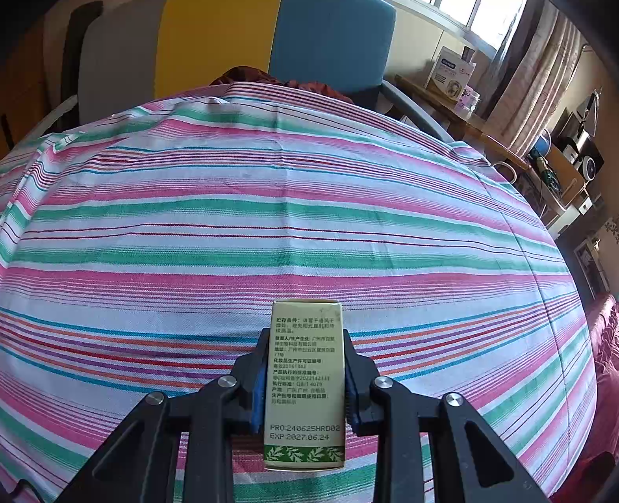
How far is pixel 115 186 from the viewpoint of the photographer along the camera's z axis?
0.156 meters

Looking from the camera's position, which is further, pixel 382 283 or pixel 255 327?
pixel 382 283

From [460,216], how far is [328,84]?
0.650 metres

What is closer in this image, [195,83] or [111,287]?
[111,287]

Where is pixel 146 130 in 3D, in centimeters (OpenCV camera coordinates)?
(-17.1, -13.3, 19.2)

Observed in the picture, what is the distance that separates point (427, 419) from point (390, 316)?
0.282 feet

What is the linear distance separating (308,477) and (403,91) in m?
1.177

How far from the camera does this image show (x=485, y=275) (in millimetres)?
192

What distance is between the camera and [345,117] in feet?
0.972

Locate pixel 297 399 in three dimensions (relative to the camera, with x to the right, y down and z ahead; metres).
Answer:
(-0.004, 0.055, 0.078)

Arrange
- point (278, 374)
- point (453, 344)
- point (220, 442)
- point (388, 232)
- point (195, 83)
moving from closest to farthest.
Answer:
point (220, 442), point (278, 374), point (453, 344), point (388, 232), point (195, 83)

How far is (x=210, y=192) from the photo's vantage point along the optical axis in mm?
174

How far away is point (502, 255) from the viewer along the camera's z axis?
0.220m

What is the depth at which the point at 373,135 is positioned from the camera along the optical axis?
0.294 metres

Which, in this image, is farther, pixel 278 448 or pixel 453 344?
pixel 453 344

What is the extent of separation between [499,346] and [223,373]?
211 millimetres

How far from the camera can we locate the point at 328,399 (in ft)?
0.257

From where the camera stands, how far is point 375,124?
31.5 cm

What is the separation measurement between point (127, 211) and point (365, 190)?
204 mm

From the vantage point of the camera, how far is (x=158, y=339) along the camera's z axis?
0.341ft

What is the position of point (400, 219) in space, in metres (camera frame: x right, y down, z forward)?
(0.080, -0.030, 0.204)

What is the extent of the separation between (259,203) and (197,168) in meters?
0.072

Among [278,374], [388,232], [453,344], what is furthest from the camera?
[388,232]
